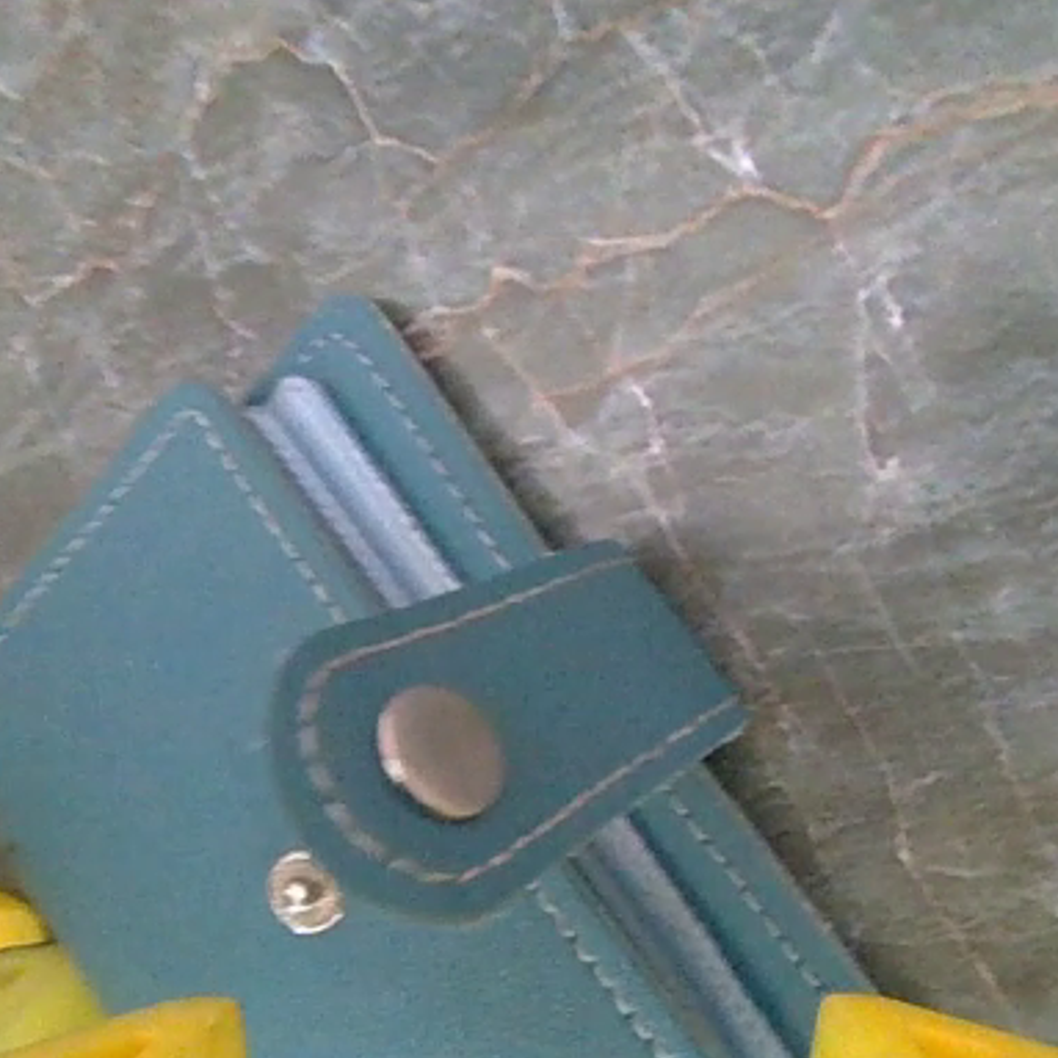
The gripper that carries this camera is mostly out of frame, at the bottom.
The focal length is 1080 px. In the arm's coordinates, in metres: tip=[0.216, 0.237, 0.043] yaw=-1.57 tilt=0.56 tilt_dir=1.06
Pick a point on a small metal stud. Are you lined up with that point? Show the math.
Small metal stud: pixel (305, 896)
Going straight down, the gripper lands at: (588, 983)
Gap right in the image ≈ -0.032 m
Gap up in the image ≈ 0.003 m
Image right, in the arm's axes = (cos(yaw), sin(yaw)) = (cos(-1.57), sin(-1.57)) = (0.001, -1.000)
Image up, in the arm's axes = (-sin(yaw), cos(yaw)) = (1.000, 0.001)
Move = gap right × image right + gap up × image up = -0.032 × (0.001, -1.000) + 0.003 × (1.000, 0.001) = (0.003, 0.032) m
Target = tip + move = (0.216, 0.237) + (0.003, 0.032) = (0.219, 0.269) m
Length of the move = √(0.003² + 0.032²) = 0.032 m
Lined up (within 0.02 m)? 0.032 ≥ 0.02, so no
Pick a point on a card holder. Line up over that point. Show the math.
Card holder: pixel (531, 1048)
Going straight down, the gripper lands at: (588, 983)
Gap right in the image ≈ -0.006 m
Gap up in the image ≈ -0.008 m
Image right, in the arm's axes = (cos(yaw), sin(yaw)) = (cos(-1.57), sin(-1.57)) = (0.001, -1.000)
Image up, in the arm's axes = (-sin(yaw), cos(yaw)) = (1.000, 0.001)
Move = gap right × image right + gap up × image up = -0.006 × (0.001, -1.000) + (-0.008) × (1.000, 0.001) = (-0.008, 0.006) m
Target = tip + move = (0.216, 0.237) + (-0.008, 0.006) = (0.208, 0.243) m
Length of the move = √((-0.008)² + 0.006²) = 0.010 m
Lined up before moving (within 0.02 m)? 0.010 < 0.02, so yes
